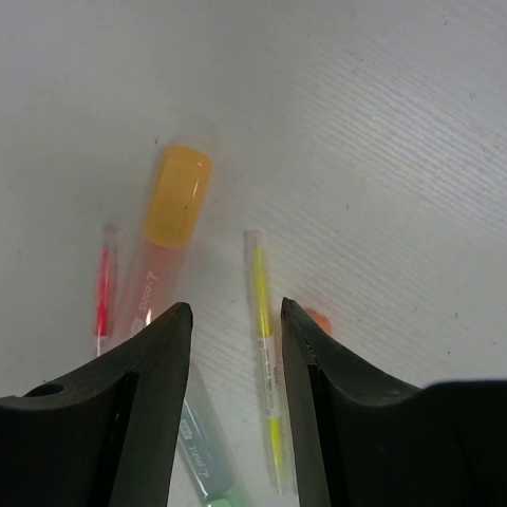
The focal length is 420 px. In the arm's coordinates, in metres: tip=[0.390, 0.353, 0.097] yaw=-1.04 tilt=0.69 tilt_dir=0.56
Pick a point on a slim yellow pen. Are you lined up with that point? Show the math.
Slim yellow pen: pixel (256, 264)
Spot straight below the gripper: (243, 271)
Offset right in the picture ~ 0.006 m
Offset up in the picture ~ 0.005 m
Picture right, in the arm's axes = (cos(yaw), sin(yaw)) = (cos(-1.04), sin(-1.04)) = (0.506, -0.862)
Picture up, in the arm's axes = (-sin(yaw), cos(yaw)) = (0.862, 0.506)
Move = offset right * picture right + offset up * picture up = 0.006 * (0.506, -0.862) + 0.005 * (0.862, 0.506) = (0.007, -0.003) m
New position = tip + move = (0.390, 0.353) + (0.007, -0.003) = (0.397, 0.350) m
Distance to move = sqrt(0.007**2 + (-0.003)**2) = 0.008 m
Lined up (within 0.02 m)? 0.008 < 0.02, so yes
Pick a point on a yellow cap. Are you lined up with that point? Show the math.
Yellow cap: pixel (186, 169)
Spot straight below the gripper: (243, 271)
Offset right in the picture ~ -0.024 m
Offset up in the picture ~ 0.051 m
Picture right, in the arm's axes = (cos(yaw), sin(yaw)) = (cos(-1.04), sin(-1.04)) = (0.506, -0.862)
Picture up, in the arm's axes = (-sin(yaw), cos(yaw)) = (0.862, 0.506)
Move = offset right * picture right + offset up * picture up = -0.024 * (0.506, -0.862) + 0.051 * (0.862, 0.506) = (0.032, 0.046) m
New position = tip + move = (0.390, 0.353) + (0.032, 0.046) = (0.422, 0.399) m
Distance to move = sqrt(0.032**2 + 0.046**2) = 0.056 m
Lined up (within 0.02 m)? 0.056 >= 0.02, so no
